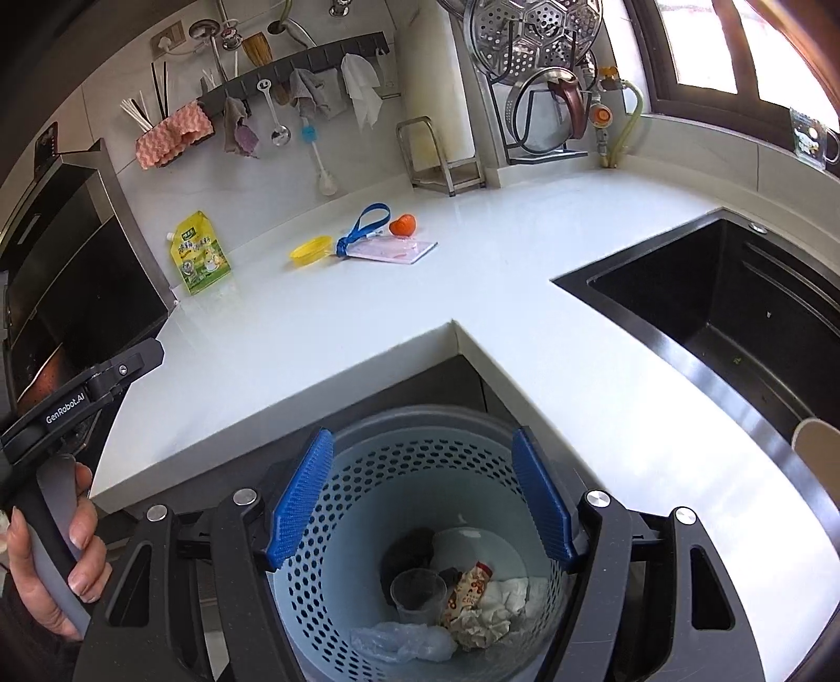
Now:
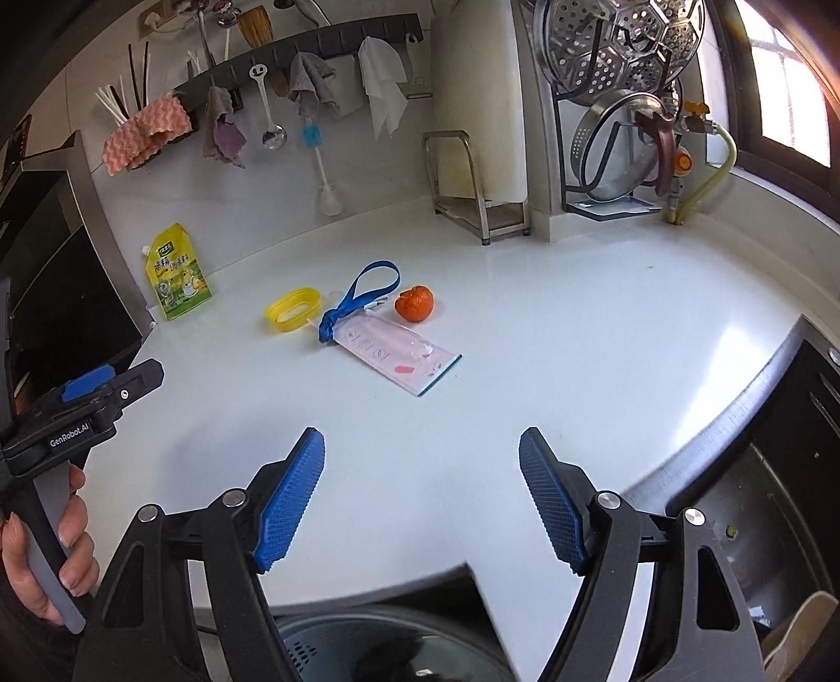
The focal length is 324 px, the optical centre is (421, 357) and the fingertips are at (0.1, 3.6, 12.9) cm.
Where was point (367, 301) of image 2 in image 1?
[368, 232]
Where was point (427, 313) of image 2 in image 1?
[412, 230]
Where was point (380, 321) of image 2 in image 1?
[380, 240]
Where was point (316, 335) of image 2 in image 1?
[333, 256]
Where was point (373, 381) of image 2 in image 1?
[380, 267]
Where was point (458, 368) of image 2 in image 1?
[436, 249]
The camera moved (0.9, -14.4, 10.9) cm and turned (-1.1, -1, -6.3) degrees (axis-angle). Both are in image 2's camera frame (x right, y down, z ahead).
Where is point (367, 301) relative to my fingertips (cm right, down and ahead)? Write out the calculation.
In image 1: (368, 232)
Lens distortion: too large to triangulate
Estimated depth ≈ 34.3 cm
Right of the camera ≈ -5.8 cm
Down from the camera ≈ -6.1 cm
Offset = (right, down, depth) − fingertips = (-5.8, -6.1, 34.3) − (0.1, 3.6, 12.9) = (-5.9, -9.7, 21.4) cm
Between the fingers? no
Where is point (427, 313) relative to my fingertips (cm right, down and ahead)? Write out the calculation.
In image 1: (412, 230)
Lens distortion: too large to triangulate
Estimated depth ≈ 31.5 cm
Right of the camera = (x − centre x) × depth ÷ focal length = (427 − 421) × 31.5 ÷ 324 = 0.6 cm
Down from the camera = (y − centre y) × depth ÷ focal length = (313 − 357) × 31.5 ÷ 324 = -4.3 cm
Offset = (right, down, depth) − fingertips = (0.6, -4.3, 31.5) − (0.1, 3.6, 12.9) = (0.5, -7.9, 18.6) cm
Between the fingers? no
